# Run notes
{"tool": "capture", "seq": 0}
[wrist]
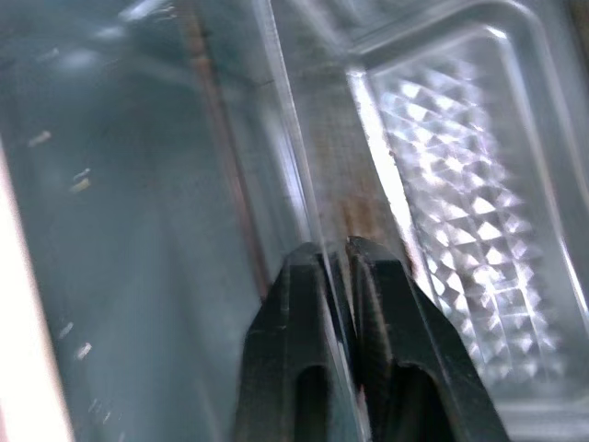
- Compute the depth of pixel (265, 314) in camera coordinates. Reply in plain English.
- 2.6 inches.
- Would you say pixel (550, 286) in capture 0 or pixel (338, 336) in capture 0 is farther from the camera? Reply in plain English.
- Pixel (550, 286) in capture 0 is more distant.
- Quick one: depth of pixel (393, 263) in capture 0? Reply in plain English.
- Somewhere near 3.1 inches.
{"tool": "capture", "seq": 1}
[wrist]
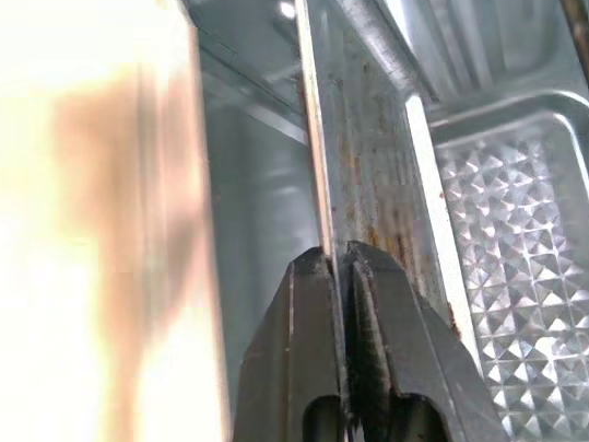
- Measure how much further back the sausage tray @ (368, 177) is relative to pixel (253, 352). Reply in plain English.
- Estimated 2.4 inches.
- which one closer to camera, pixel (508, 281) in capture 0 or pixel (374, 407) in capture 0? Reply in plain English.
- Closer: pixel (374, 407) in capture 0
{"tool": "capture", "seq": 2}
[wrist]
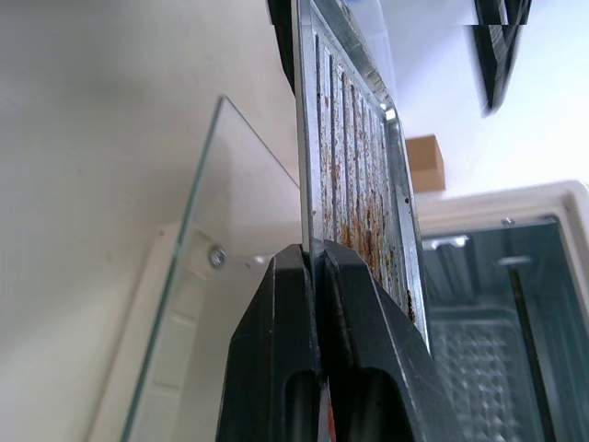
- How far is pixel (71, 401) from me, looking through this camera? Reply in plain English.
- 5.4 inches.
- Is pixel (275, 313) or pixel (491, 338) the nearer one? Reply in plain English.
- It looks like pixel (275, 313) is nearer.
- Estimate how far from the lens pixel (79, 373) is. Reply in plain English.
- Close to 5.6 inches.
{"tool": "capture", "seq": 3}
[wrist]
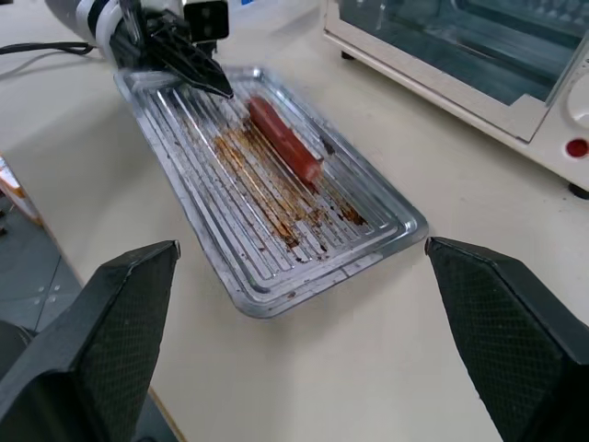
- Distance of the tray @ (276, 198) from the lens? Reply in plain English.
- 10.2 inches or so.
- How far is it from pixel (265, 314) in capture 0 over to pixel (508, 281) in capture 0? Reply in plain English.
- Close to 10.0 inches.
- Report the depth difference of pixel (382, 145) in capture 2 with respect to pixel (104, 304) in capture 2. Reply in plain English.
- Pixel (382, 145) in capture 2 sits 2.5 inches further back.
